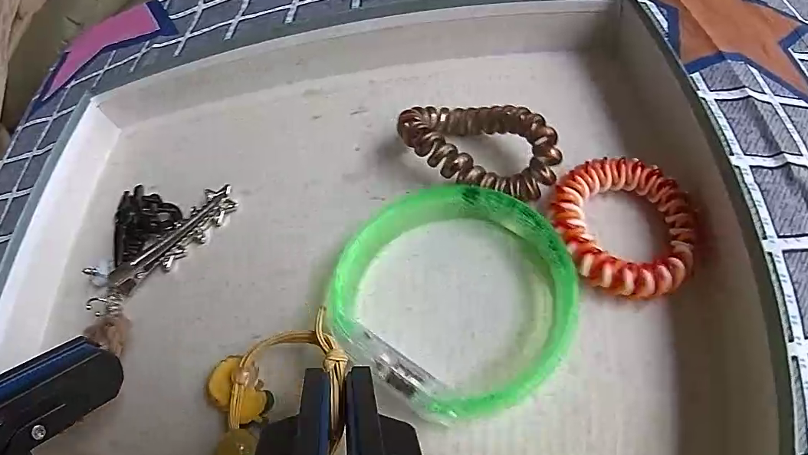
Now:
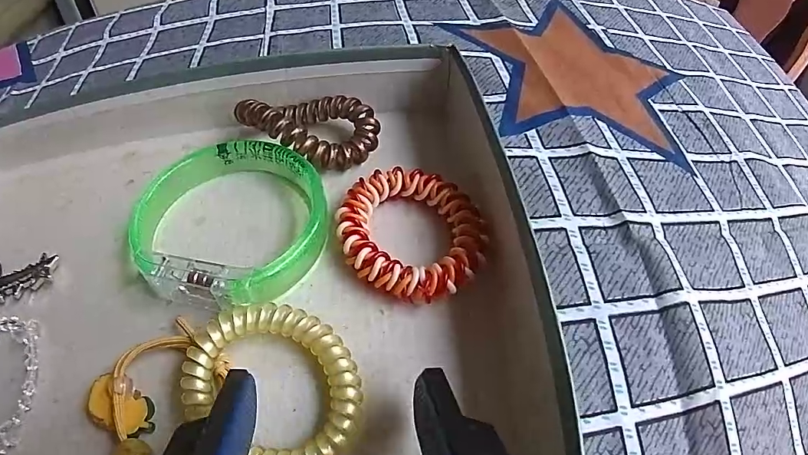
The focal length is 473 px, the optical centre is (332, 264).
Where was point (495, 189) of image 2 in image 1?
[688, 122]
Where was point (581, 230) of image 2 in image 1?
[751, 168]
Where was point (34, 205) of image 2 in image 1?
[205, 146]
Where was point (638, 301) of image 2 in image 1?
[804, 238]
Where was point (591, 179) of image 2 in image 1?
[754, 121]
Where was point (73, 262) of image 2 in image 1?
[261, 198]
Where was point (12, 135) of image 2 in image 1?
[173, 79]
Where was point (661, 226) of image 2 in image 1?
out of view
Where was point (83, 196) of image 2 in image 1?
[262, 133]
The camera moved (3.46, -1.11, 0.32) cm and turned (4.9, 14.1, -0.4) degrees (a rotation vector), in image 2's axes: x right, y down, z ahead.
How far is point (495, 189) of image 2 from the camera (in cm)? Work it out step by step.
Match in image 1: (688, 122)
Lens distortion: too large to triangulate
Depth by eye: about 15.1 cm
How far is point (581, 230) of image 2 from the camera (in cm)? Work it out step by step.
Match in image 1: (751, 168)
Lens distortion: too large to triangulate
Depth by eye: about 16.9 cm
